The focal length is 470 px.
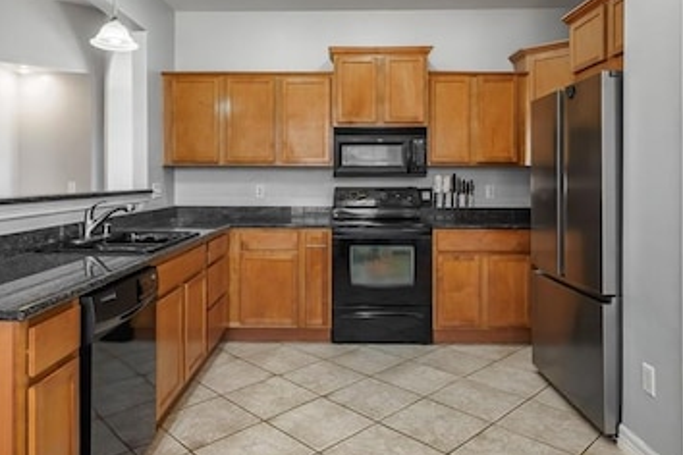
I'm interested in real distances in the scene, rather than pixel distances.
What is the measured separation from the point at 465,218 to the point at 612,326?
1.91 meters

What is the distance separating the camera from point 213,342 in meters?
3.30

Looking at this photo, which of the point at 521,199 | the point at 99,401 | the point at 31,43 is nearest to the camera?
the point at 99,401

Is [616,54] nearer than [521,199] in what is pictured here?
Yes

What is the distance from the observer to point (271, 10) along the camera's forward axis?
409 cm

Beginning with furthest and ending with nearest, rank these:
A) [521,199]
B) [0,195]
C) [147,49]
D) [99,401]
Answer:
1. [521,199]
2. [147,49]
3. [0,195]
4. [99,401]

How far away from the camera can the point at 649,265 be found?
6.85 feet

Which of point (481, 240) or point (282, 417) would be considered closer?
point (282, 417)

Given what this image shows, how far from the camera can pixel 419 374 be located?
3.17m

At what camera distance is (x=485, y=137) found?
13.0ft

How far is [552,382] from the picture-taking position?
2937 mm

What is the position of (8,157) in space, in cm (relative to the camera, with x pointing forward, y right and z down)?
(229, -168, -36)

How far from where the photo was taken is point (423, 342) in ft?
12.3

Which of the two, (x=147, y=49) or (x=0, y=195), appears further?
(x=147, y=49)

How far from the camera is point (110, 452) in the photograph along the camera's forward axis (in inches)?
68.8

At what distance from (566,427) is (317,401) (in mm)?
1278

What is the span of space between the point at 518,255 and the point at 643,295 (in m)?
1.59

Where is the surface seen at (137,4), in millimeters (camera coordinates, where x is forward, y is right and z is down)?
(3306, -1514, -1657)

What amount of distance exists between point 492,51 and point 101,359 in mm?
3936

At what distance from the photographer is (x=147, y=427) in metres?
2.08

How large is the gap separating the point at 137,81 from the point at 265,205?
1.50m

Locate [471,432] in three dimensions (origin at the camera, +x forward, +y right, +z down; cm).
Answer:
(247, 63, 99)

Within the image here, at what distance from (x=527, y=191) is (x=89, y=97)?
11.8ft
